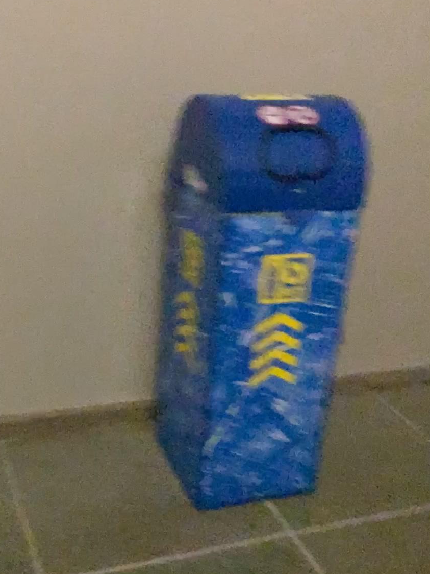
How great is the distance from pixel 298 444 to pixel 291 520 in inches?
8.4

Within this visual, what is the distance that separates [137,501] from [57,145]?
1010mm

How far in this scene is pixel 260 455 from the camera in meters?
2.25

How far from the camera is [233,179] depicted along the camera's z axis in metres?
1.92

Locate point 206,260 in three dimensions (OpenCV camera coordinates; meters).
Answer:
(-0.02, -0.06, 1.98)

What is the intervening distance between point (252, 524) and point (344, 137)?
3.42 feet

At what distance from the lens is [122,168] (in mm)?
2360

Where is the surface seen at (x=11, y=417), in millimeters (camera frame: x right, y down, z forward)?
(-634, 405, 2499)

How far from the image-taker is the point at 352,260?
2.82 metres

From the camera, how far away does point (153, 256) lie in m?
2.47

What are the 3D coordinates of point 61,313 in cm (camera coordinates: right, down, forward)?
(-46, 8, 245)

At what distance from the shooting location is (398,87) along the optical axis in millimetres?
2632

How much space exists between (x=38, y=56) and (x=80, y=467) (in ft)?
3.77

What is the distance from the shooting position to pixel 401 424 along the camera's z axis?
9.11 ft

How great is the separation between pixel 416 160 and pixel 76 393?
136 cm

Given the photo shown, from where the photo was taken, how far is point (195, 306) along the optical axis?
2044 millimetres

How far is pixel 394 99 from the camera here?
264 centimetres
